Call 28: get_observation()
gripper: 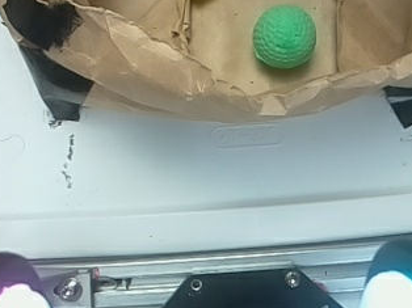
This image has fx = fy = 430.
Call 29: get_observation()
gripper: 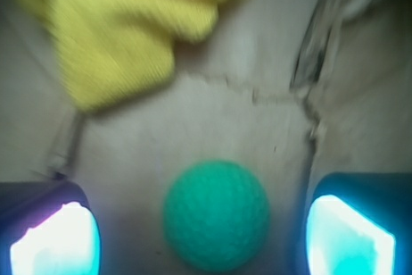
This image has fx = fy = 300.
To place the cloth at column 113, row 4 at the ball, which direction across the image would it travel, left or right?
right
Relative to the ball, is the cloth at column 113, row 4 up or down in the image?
up
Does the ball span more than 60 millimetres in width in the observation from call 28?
no
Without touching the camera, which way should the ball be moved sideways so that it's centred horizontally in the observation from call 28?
left
